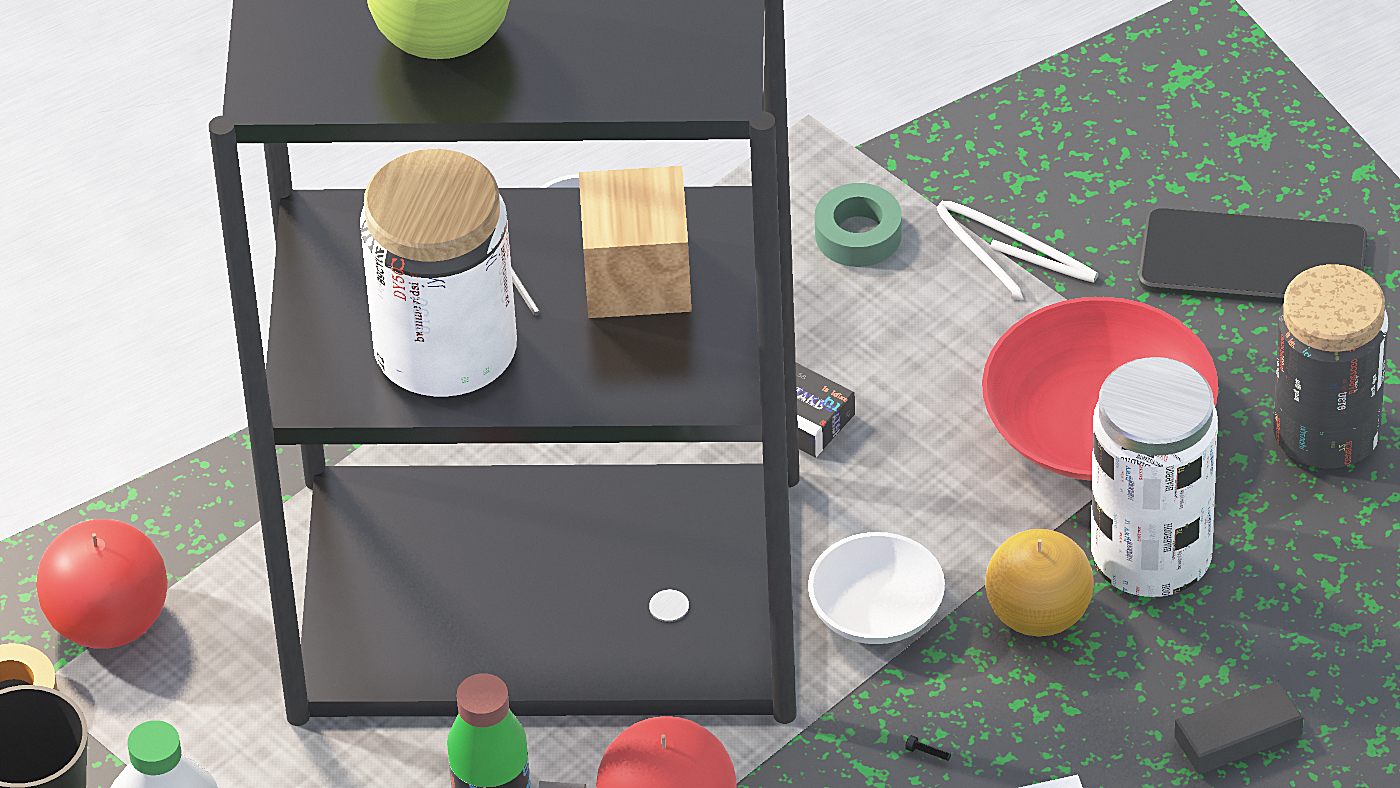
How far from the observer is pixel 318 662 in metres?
4.011

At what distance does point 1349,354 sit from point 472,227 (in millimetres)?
615

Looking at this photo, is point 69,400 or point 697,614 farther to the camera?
point 69,400

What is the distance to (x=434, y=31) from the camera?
11.757 ft

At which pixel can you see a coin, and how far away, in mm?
[669, 605], 4029 mm

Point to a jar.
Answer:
(1330, 366)

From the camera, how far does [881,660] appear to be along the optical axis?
13.178ft

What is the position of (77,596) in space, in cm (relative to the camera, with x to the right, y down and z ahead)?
(-38.0, 12.4, 399.2)

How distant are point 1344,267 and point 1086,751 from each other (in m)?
0.347

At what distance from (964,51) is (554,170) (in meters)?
0.366

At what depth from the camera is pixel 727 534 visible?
13.343 feet

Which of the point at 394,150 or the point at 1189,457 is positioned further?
the point at 394,150

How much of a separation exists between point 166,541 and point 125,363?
1.222 m

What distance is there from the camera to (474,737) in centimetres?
383.1

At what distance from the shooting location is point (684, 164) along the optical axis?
17.819 ft

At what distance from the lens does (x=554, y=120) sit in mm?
3596

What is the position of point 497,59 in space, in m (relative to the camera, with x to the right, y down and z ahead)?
(-0.112, -0.186, 3.628)

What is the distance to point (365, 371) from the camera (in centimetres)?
382.3
